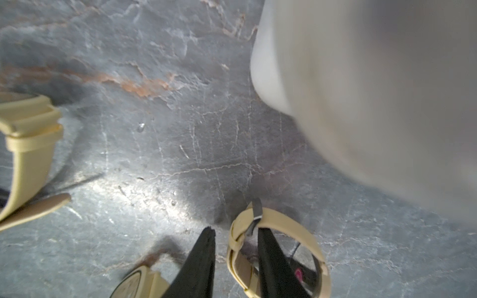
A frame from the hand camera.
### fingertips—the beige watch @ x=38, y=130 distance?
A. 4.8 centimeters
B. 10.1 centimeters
B.

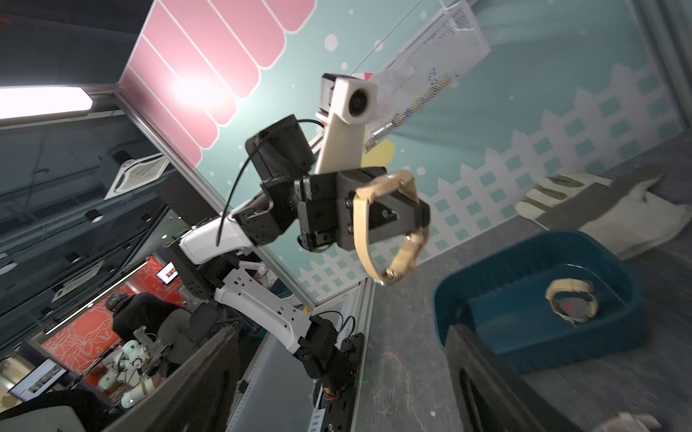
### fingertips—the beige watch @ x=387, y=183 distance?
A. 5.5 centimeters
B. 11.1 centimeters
B.

